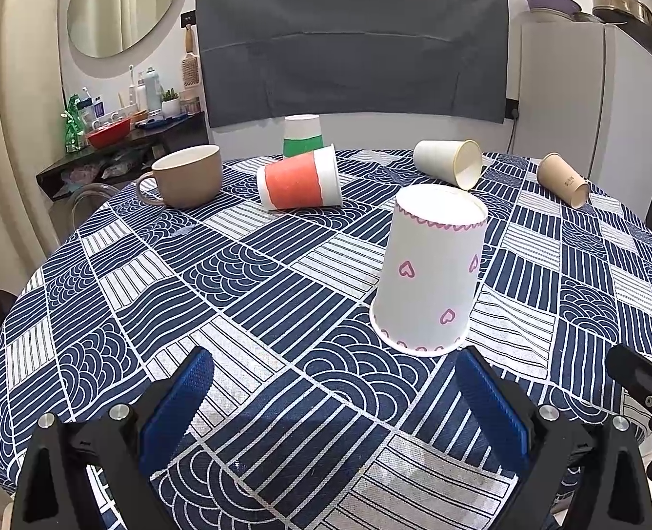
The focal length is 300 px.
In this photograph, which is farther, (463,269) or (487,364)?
(463,269)

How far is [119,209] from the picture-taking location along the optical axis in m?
0.411

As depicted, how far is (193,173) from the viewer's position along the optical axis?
0.339m

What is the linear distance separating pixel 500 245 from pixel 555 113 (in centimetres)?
93.4

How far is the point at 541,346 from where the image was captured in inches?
6.75

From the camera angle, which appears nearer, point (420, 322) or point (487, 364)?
point (487, 364)

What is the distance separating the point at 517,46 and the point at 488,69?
0.198 metres

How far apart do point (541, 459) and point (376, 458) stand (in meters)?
0.101

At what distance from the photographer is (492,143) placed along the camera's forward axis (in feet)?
3.403

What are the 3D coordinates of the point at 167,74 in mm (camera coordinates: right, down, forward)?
(-589, -702, 834)

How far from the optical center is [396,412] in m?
0.150

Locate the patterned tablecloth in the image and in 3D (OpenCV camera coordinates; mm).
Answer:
[246, 298], at (-63, 27, 232)

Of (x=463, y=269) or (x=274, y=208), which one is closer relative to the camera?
(x=463, y=269)

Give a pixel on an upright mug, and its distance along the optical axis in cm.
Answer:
(185, 176), 33.6 cm

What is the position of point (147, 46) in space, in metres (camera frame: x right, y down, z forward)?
(-0.669, -0.809, 0.743)

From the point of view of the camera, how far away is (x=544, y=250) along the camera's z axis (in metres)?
0.269

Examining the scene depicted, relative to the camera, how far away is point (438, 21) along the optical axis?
0.756 m

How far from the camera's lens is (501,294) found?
22.1 cm

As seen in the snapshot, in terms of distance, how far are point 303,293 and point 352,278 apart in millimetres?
42
